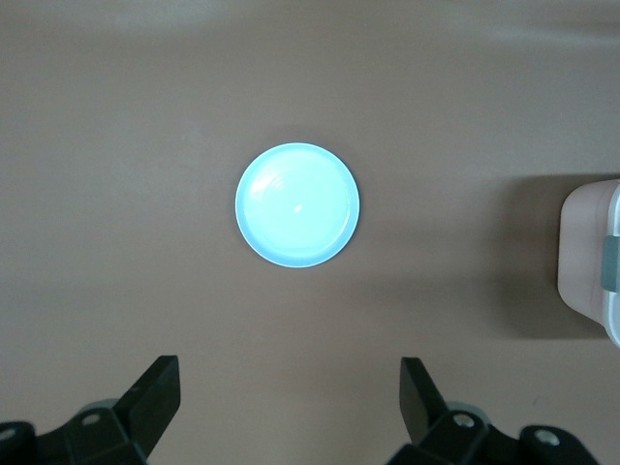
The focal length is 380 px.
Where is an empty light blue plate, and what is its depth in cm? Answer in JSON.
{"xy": [297, 203], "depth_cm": 57.1}
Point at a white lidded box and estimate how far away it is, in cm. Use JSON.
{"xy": [591, 252], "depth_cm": 48.4}
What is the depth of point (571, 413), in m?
0.61
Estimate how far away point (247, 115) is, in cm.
56.6
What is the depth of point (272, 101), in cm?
56.4
